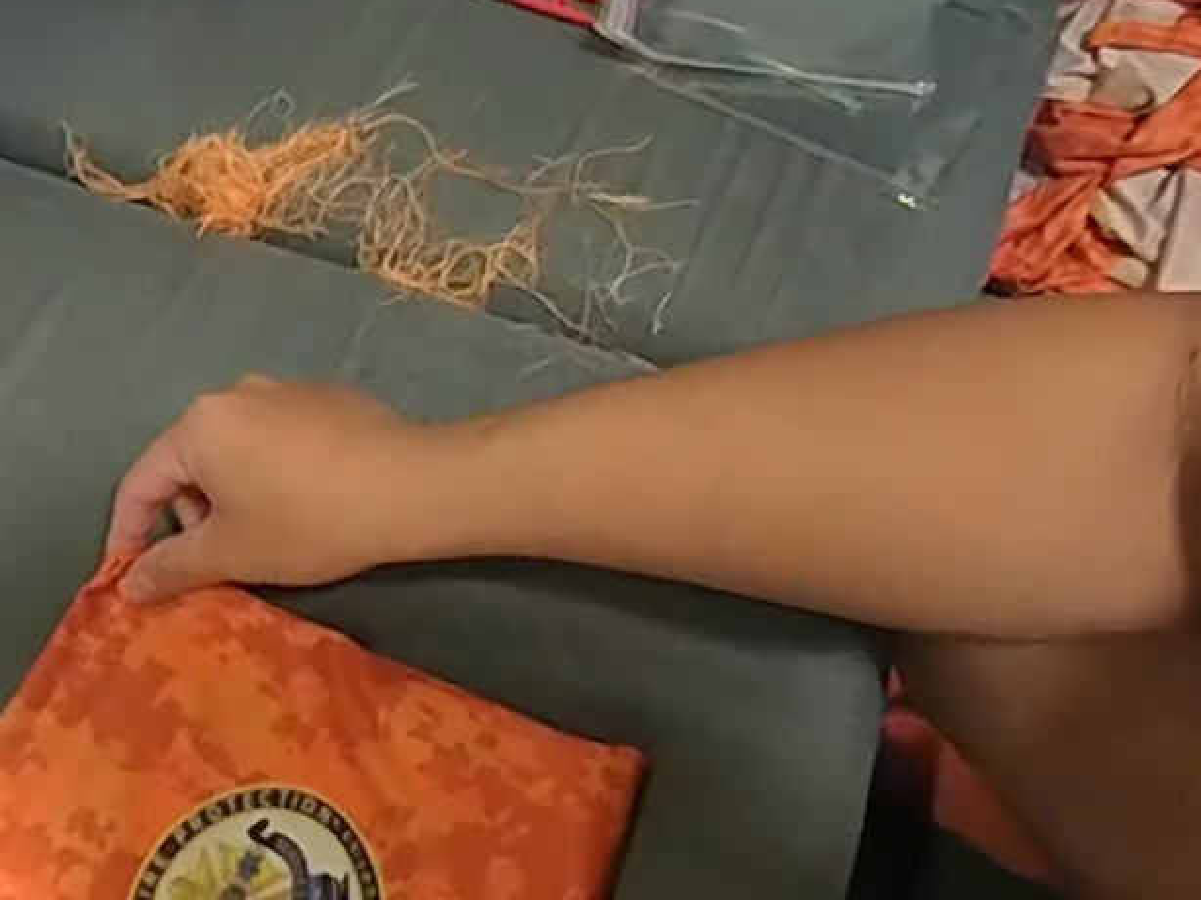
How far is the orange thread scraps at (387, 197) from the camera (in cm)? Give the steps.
Edge pixels: (62, 124), (672, 271)
Physical size ≈ 32.5 cm
Size in the image = √((672 - 62)² + (271 - 124)²) = 627 px
Focal length ≈ 1130 px
Distance from the camera = focal length × physical size / size in the image = 1130 × 32.5 / 627 = 58.6 cm
